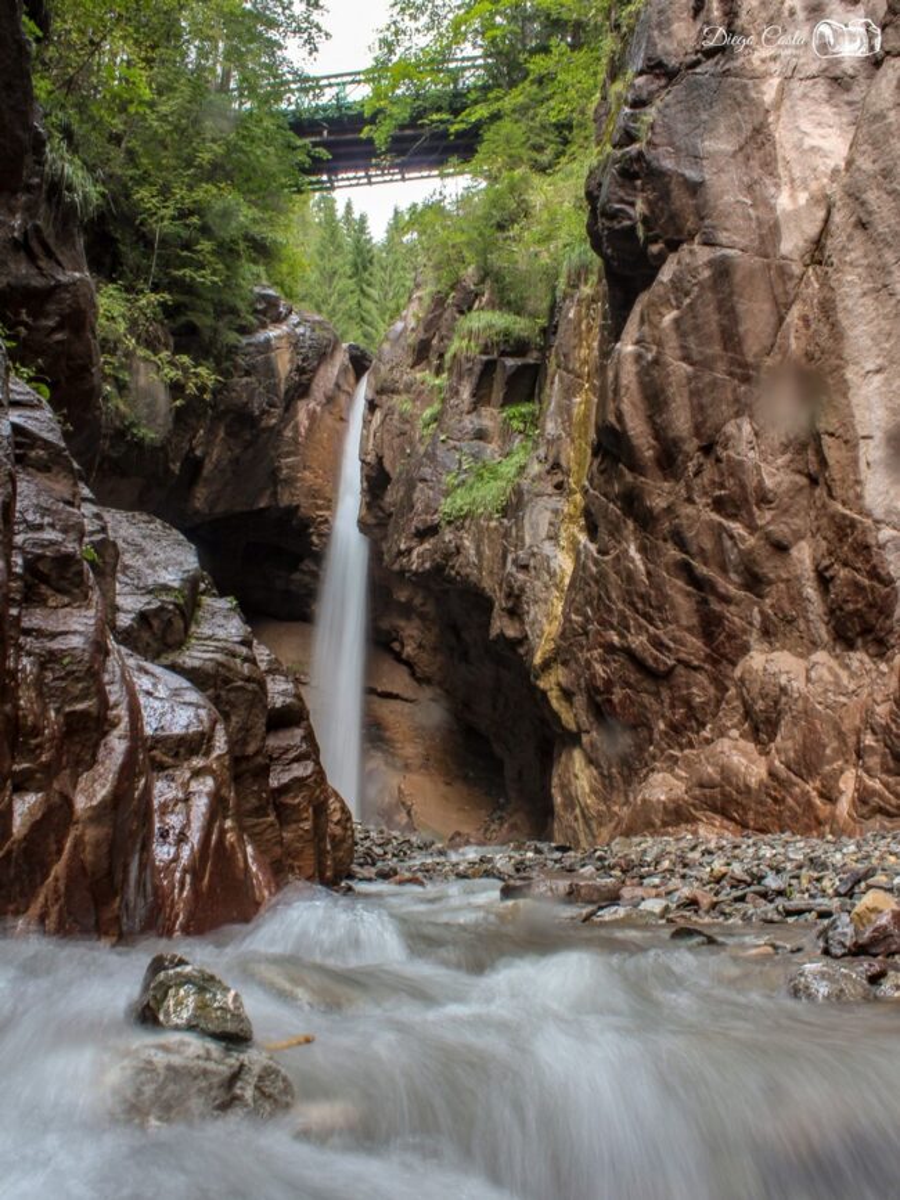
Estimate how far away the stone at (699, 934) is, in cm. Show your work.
Edges: (669, 934), (723, 944)
Physical size ≈ 33.7 cm
Apparent size = √((723 - 669)² + (944 - 934)²) = 55 px
Focal length ≈ 830 px
Distance from the camera = focal length × physical size / apparent size = 830 × 33.7 / 55 = 508.6 cm
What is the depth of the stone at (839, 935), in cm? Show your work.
Edges: (838, 912), (838, 958)
Physical size ≈ 25.1 cm
Apparent size = 958 - 912 = 46 px
Distance from the camera = focal length × physical size / apparent size = 830 × 25.1 / 46 = 452.9 cm
